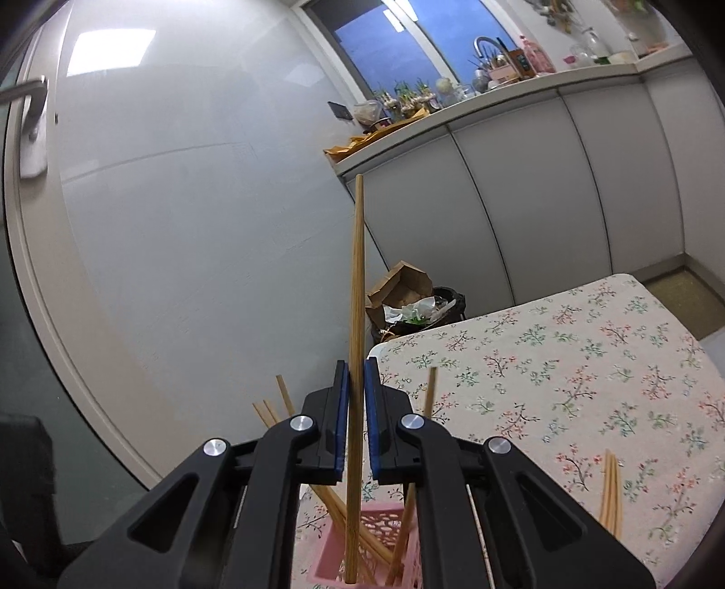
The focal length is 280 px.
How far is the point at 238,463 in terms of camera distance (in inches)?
2.47

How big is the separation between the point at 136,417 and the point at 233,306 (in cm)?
26.4

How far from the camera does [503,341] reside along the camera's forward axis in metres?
0.41

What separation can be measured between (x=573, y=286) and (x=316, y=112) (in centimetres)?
113.5

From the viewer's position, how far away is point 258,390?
18.31 inches

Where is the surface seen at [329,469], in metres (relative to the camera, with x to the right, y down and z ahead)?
(-0.007, 0.042, 0.060)

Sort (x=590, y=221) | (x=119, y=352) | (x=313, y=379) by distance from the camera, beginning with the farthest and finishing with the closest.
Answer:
1. (x=590, y=221)
2. (x=313, y=379)
3. (x=119, y=352)

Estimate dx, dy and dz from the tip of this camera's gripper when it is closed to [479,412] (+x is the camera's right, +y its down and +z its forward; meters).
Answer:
(0.159, 0.111, 0.192)

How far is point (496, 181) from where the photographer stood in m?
0.71

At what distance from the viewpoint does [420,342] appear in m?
0.54

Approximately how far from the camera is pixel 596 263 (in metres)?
0.67

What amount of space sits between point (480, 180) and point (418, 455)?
85.7cm

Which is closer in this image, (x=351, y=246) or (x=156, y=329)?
(x=156, y=329)

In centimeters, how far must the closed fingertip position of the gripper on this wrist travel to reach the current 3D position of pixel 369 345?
66.4

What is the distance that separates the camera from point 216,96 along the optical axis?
1.653 feet

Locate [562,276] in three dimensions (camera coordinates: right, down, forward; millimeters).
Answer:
(681, -81, 744)

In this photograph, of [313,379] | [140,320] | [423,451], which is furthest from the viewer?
[313,379]

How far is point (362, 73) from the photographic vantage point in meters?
1.23

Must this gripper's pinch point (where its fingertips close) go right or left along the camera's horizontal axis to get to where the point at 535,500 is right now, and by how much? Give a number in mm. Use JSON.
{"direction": "right", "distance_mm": 43}

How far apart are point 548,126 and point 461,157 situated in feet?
1.02

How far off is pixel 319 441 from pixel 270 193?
0.65 m

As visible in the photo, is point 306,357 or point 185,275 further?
point 306,357

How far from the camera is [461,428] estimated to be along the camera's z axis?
31.4 centimetres

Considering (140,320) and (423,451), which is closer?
(423,451)

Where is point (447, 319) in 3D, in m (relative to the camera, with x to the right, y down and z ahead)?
(0.220, 0.046, 0.662)

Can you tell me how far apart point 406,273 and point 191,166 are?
64.7 centimetres

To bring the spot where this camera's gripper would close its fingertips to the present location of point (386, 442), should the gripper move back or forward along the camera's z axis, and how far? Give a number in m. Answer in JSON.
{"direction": "back", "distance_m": 0.058}
